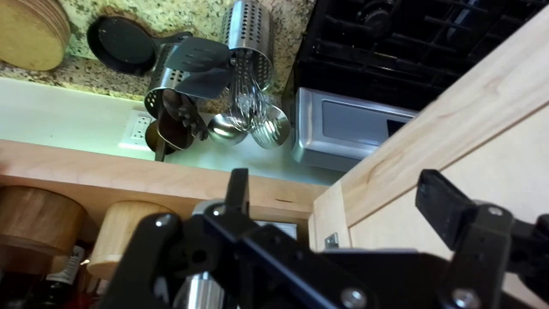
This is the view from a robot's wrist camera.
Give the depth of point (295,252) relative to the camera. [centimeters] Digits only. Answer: 8.7
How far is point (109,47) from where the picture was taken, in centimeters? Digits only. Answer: 79.5
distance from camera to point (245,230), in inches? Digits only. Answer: 3.9
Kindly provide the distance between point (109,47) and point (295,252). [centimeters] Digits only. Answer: 87.9
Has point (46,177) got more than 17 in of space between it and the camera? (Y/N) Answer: N
